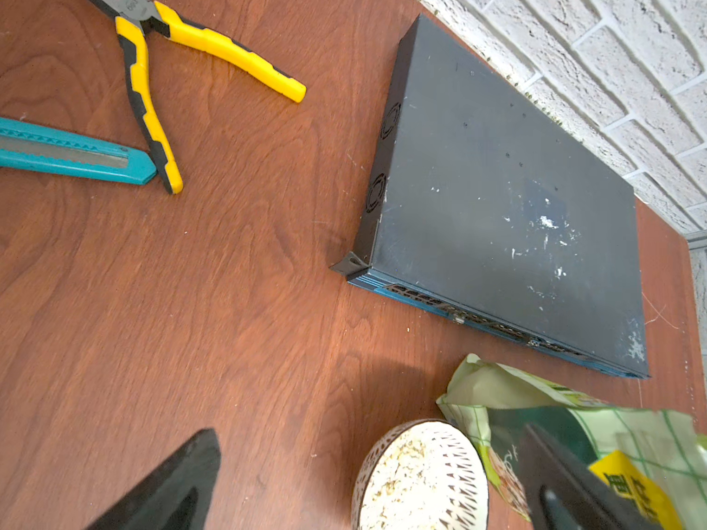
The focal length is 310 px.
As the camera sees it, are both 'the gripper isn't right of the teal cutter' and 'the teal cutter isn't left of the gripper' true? no
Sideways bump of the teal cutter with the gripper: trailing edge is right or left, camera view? right
